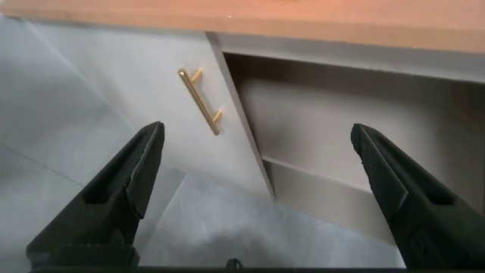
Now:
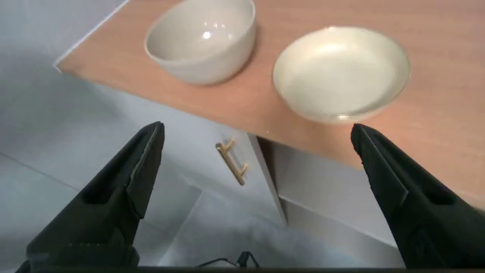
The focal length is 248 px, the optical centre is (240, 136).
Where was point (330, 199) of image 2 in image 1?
[317, 153]
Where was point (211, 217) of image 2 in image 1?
[196, 201]
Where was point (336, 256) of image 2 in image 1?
[327, 232]
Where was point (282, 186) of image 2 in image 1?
[265, 145]
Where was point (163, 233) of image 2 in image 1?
[144, 220]
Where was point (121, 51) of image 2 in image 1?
out of view
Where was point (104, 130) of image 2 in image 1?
[66, 95]
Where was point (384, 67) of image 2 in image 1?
out of view
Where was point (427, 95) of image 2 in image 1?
out of view
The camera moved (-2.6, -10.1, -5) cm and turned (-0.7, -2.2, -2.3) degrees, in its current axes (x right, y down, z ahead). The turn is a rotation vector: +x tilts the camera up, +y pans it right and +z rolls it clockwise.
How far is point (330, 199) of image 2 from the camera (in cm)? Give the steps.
Match in image 1: (317, 153)
Lens distortion: small
Without the rotation = (317, 153) rotated by (0.7, 2.2, 2.3) degrees = (327, 153)
Parallax in y = 153 - 199 = -46 px
Pixels from centre = 153 - 136 = 17 px
Depth = (focal length * move down - pixels from centre * move ahead) / parallax = (248 * (-10.1) - 17 * (-5)) / (-46) = (-2504.8 - (-85)) / (-46) = -2419.8 / (-46) = 52.6 cm
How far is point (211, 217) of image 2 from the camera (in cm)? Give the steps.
Match in image 1: (196, 201)
Lens distortion: small
Without the rotation = (196, 201) rotated by (0.7, 2.2, 2.3) degrees = (203, 196)
Parallax in y = 196 - 217 = -21 px
Pixels from centre = 196 - 136 = 60 px
Depth = (focal length * move down - pixels from centre * move ahead) / parallax = (248 * (-10.1) - 60 * (-5)) / (-21) = (-2504.8 - (-300)) / (-21) = -2204.8 / (-21) = 105.0 cm
